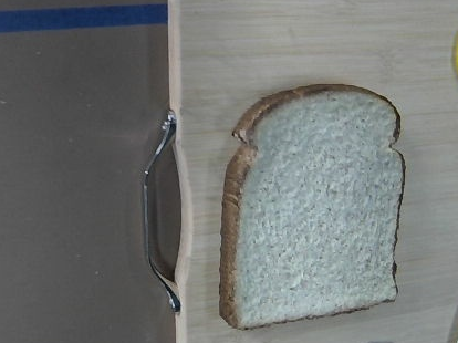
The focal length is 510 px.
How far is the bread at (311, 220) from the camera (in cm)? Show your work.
True size ~ 13.3 cm
Edge pixels: (311, 85), (311, 316)
Size in pixels = 316 - 85 = 231 px
Distance = focal length * true size / size in pixels = 510 * 13.3 / 231 = 29.4 cm
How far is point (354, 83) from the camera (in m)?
0.287
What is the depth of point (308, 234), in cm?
28.8
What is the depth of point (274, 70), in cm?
27.3
